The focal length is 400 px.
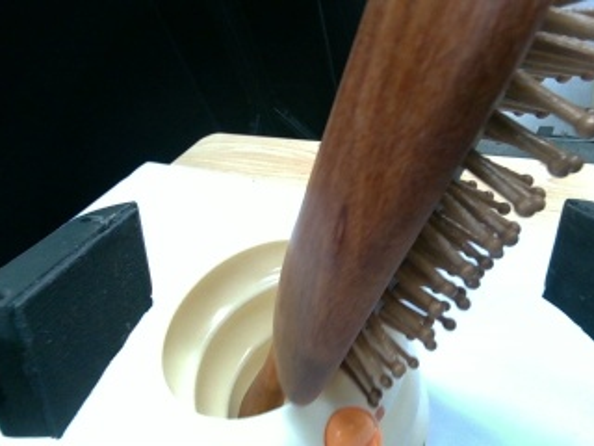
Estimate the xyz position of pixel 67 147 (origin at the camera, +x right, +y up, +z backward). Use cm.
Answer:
(-60.2, 19.8, -109.1)

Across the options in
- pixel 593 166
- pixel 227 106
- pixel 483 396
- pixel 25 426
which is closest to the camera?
pixel 25 426

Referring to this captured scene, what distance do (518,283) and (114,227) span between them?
0.229m

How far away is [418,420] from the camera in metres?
0.152

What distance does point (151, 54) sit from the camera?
1180 millimetres

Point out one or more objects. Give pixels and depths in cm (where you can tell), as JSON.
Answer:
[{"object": "brush", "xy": [390, 168]}, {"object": "holder", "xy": [214, 326], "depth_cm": 17.8}]

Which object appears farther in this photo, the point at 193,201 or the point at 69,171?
the point at 69,171

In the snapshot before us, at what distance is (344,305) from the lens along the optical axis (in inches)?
3.02

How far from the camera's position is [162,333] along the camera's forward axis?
0.158 meters

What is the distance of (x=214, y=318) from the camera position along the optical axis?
17.9 cm

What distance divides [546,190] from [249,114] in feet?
4.263

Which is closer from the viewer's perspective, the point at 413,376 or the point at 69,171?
the point at 413,376

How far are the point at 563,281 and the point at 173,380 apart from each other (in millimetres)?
129

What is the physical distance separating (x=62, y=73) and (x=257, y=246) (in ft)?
3.606

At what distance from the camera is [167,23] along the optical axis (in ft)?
3.905

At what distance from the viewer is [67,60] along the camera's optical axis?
103.8 cm

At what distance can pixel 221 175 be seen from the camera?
1.478ft

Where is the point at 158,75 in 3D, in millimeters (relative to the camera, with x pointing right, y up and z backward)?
(-407, 436, -1211)
